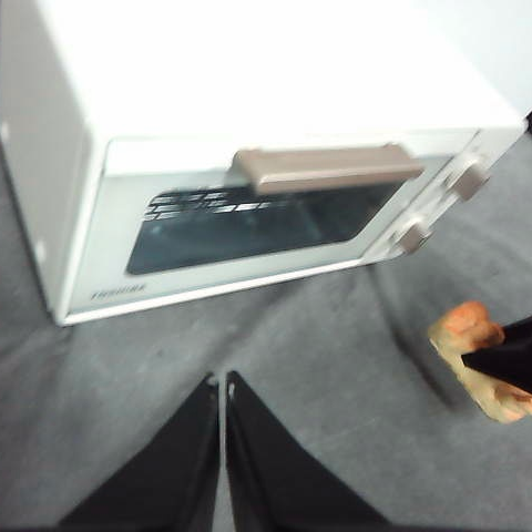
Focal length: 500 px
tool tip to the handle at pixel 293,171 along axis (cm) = 17.6
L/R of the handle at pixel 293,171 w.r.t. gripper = right
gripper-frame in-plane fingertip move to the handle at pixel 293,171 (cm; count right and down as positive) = [3.8, -2.3]
